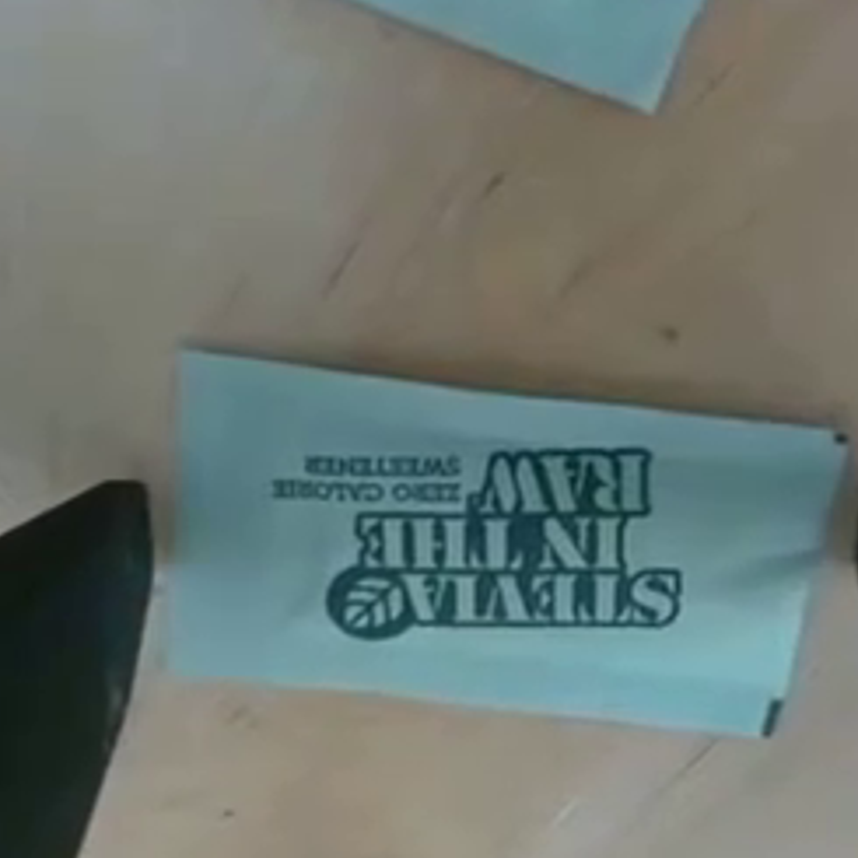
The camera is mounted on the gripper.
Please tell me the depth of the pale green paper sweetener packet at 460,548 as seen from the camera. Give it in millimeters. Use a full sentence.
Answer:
The pale green paper sweetener packet at 460,548 is at a depth of 111 millimeters.
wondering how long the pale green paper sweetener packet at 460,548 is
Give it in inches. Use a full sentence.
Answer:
The actual length of the pale green paper sweetener packet at 460,548 is close to 2.4 inches.
